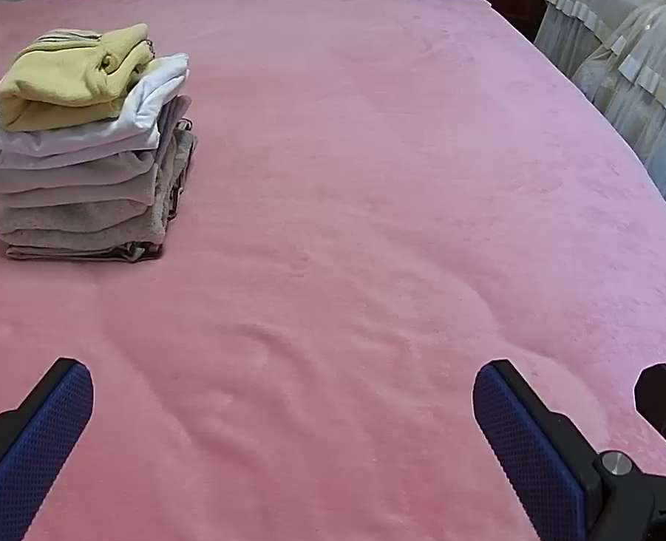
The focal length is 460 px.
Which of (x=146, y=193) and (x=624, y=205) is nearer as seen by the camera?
(x=146, y=193)

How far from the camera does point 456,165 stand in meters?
0.691

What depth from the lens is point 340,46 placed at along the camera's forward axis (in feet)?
3.308

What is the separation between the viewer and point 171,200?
57.9 cm

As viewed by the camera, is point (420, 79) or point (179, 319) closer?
point (179, 319)

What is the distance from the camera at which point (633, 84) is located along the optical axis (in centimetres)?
121.6

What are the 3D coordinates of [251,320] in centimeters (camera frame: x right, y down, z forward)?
(-8.6, 5.4, 47.9)

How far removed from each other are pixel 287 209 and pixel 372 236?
12.0 centimetres

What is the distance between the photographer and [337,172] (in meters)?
0.660

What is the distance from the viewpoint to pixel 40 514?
305 mm

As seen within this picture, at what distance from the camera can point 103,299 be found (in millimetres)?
478

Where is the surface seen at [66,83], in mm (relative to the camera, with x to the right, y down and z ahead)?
(-276, -194, 387)

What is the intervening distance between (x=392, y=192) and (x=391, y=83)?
363 mm

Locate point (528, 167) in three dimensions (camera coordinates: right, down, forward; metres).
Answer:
(0.336, -0.167, 0.709)

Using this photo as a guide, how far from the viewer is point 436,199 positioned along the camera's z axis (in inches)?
24.89

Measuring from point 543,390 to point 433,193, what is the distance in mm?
323

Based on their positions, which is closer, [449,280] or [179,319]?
[179,319]

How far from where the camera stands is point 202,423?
1.301 ft

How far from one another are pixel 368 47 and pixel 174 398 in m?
0.932

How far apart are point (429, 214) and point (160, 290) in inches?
14.33

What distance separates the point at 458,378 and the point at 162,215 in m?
0.390

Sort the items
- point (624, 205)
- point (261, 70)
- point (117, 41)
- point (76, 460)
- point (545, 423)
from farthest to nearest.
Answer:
point (261, 70) → point (624, 205) → point (117, 41) → point (76, 460) → point (545, 423)

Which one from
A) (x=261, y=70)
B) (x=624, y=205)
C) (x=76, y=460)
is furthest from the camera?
(x=261, y=70)
